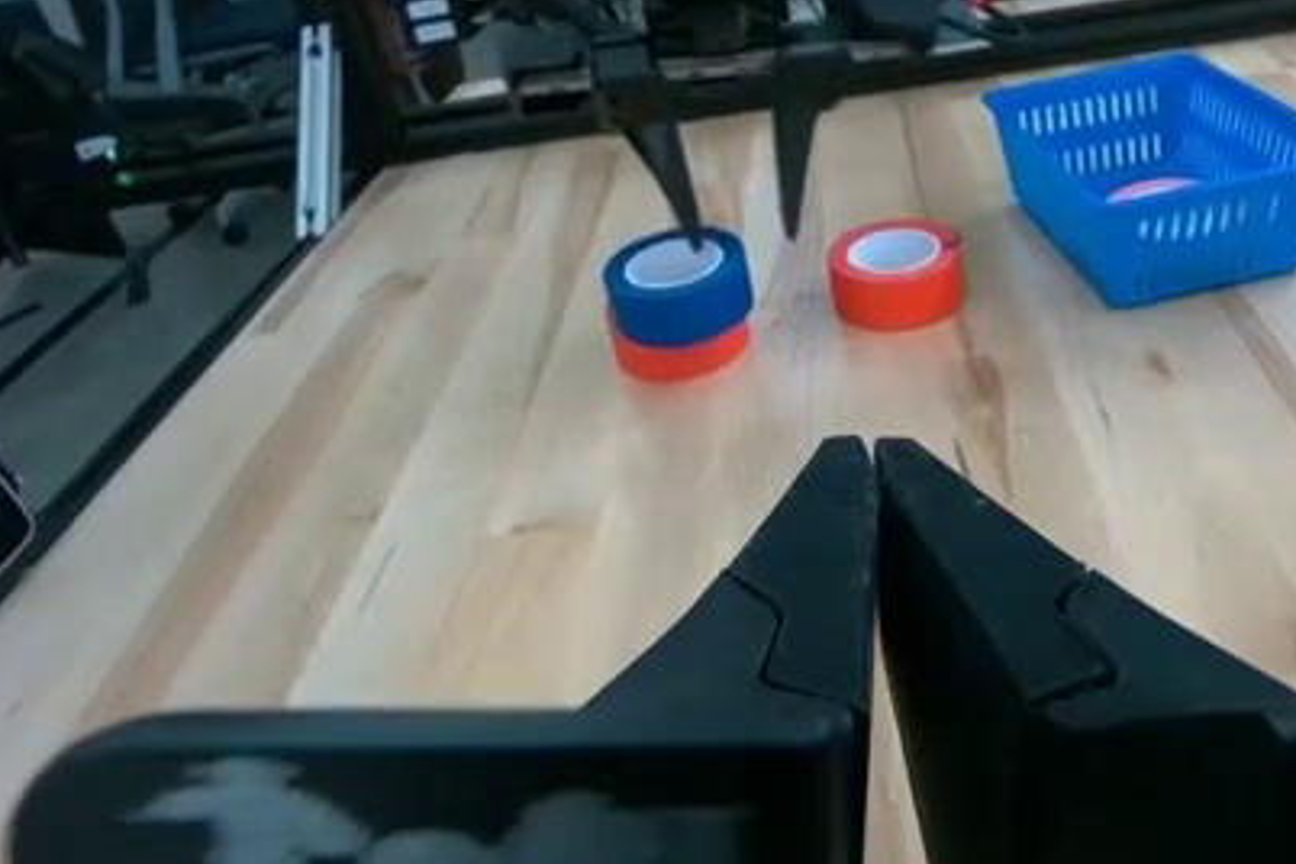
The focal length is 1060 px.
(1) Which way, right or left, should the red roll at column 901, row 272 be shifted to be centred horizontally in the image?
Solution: left
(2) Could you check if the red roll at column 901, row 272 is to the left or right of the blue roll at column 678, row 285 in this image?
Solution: right
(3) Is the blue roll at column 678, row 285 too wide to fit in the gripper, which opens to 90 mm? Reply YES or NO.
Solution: NO
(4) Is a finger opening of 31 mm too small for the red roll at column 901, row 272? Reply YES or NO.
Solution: YES
